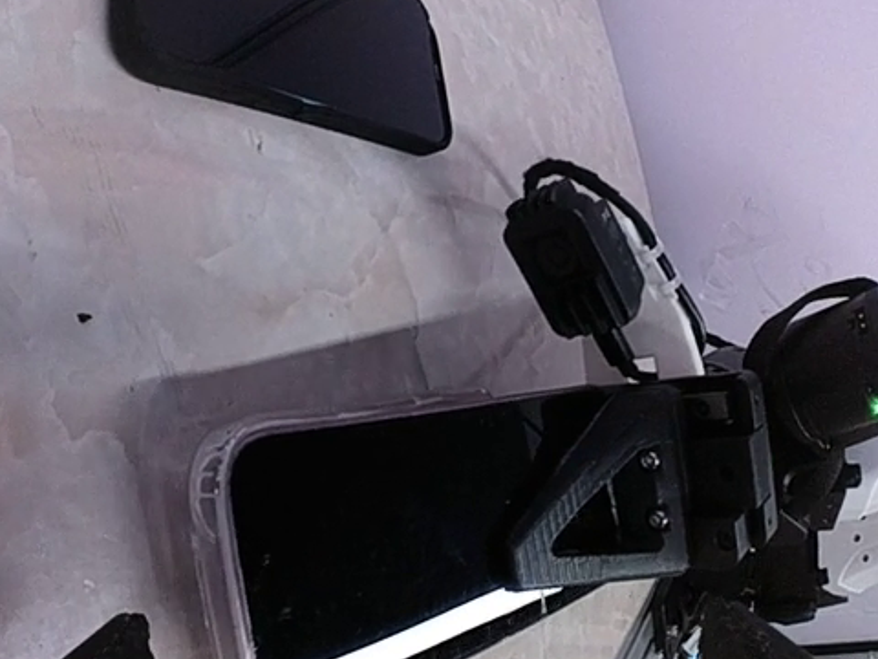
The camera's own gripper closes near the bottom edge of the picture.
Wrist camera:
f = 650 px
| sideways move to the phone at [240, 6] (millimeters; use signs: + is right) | -51 |
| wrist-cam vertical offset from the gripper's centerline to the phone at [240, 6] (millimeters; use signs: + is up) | 98 |
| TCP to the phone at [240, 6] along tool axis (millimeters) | 123 |
